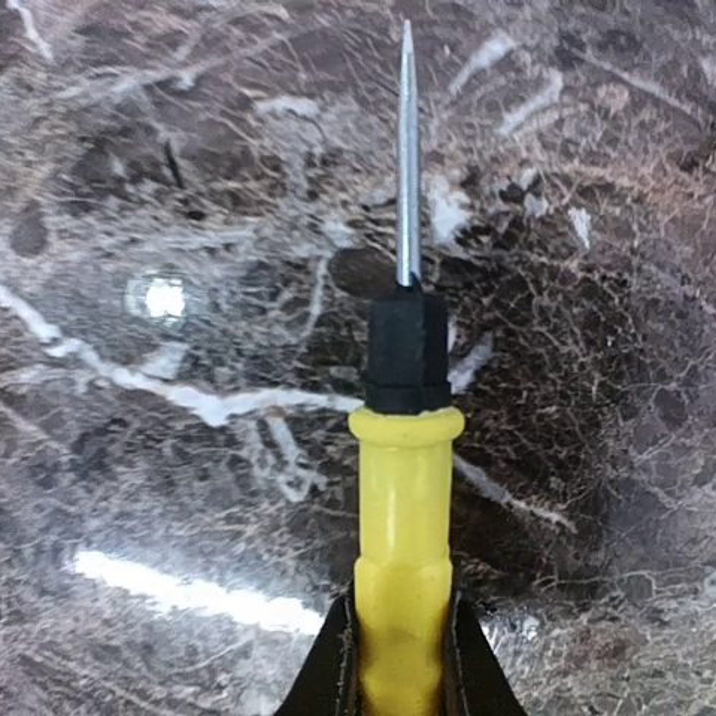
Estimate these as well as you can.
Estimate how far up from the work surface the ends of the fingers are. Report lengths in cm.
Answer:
1.9 centimetres
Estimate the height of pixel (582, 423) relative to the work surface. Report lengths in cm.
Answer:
0.0 centimetres
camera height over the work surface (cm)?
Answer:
11.1 centimetres
